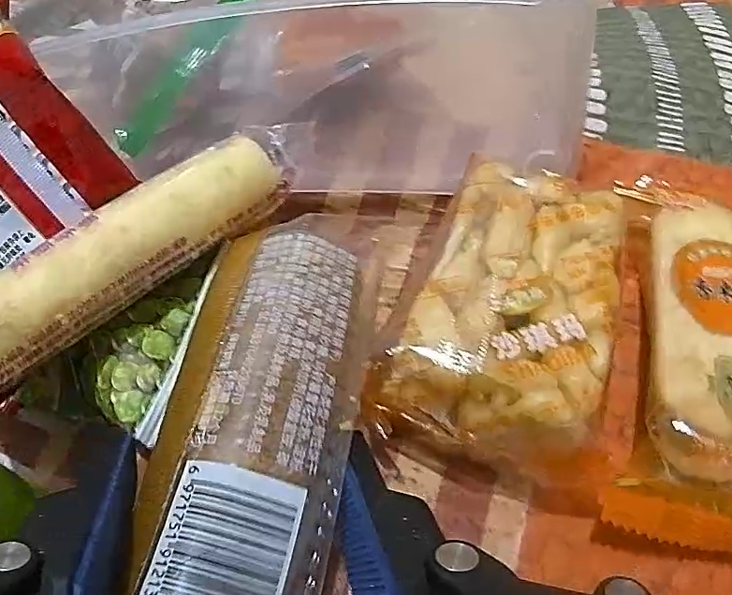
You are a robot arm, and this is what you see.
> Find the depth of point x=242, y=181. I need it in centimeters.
Depth: 15 cm.
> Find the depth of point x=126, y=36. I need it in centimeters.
Somewhere near 14 cm.
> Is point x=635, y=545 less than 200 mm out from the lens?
yes
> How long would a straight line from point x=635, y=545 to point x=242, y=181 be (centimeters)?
~13 cm
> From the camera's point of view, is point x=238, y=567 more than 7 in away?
no
